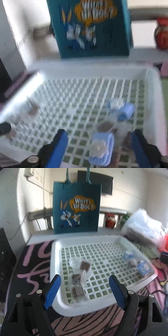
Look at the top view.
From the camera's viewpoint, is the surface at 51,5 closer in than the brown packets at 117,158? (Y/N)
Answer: N
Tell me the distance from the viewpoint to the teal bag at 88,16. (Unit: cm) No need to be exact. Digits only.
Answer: 42
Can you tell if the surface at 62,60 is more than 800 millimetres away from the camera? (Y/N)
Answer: N
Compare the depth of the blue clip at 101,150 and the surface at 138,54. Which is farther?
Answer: surface at 138,54
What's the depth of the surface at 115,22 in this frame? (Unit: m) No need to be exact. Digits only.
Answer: 0.39
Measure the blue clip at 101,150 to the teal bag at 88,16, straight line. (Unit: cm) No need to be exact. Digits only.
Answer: 41
